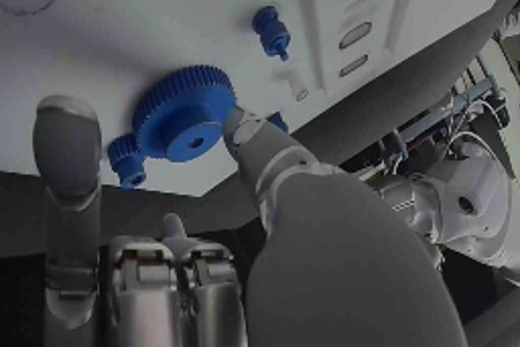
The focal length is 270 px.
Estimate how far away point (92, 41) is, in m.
0.087
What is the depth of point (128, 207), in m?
0.263
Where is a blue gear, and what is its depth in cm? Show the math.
Pixel: (181, 114)
Edge pixels: (137, 138), (233, 90)
Size in pixels = √((233 − 137)² + (138 − 90)²) = 107 px
Actual size ≈ 5.6 cm
Distance from the camera = focal length × actual size / size in pixels = 270 × 5.6 / 107 = 14.1 cm
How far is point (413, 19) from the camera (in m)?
0.167
